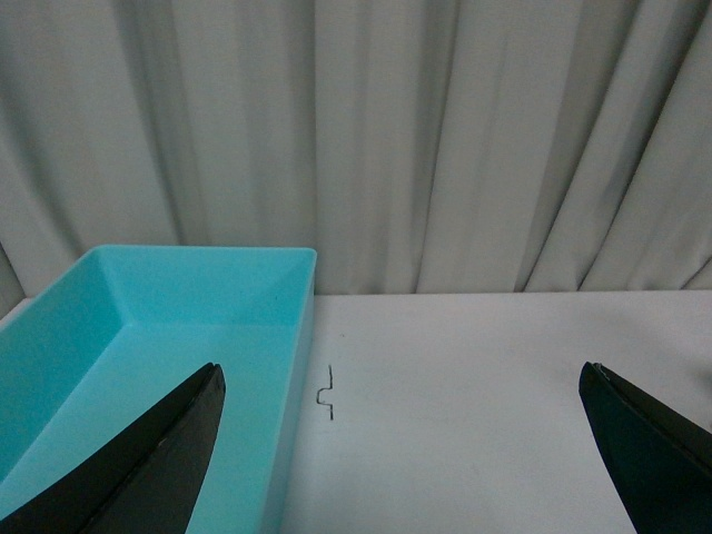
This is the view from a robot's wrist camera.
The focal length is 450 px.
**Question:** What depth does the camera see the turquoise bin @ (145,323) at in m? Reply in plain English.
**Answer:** Relative to the camera, the turquoise bin @ (145,323) sits at a depth of 0.514 m.

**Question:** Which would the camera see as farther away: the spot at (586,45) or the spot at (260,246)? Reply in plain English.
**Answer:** In terms of distance to the camera, between the spot at (586,45) and the spot at (260,246) the larger belongs to the spot at (260,246).

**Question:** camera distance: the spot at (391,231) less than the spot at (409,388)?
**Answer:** no

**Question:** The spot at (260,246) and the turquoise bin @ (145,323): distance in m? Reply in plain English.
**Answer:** As the crow flies, the spot at (260,246) to the turquoise bin @ (145,323) is 0.161 m.

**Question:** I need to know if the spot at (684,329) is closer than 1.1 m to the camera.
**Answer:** yes

